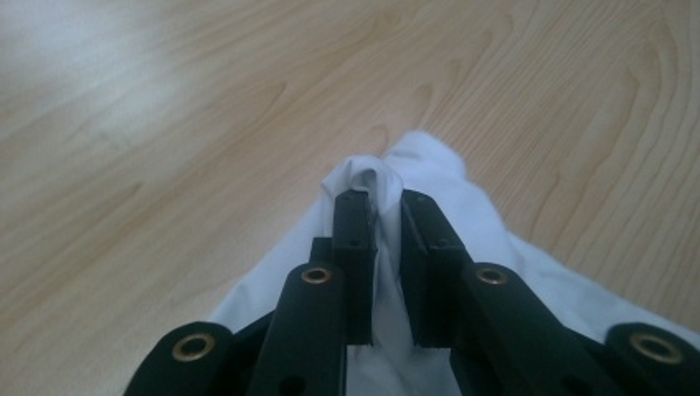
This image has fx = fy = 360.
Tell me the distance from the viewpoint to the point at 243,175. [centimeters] I'd say 18.0 cm.
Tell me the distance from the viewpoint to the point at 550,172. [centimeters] I'd say 20.6 cm.
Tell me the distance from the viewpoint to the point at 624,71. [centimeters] I'd say 26.4 cm.
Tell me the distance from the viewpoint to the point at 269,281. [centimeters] I'd say 15.0 cm.
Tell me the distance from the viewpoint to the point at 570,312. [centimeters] I'd say 16.1 cm.
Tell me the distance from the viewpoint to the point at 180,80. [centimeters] I'd say 20.7 cm.
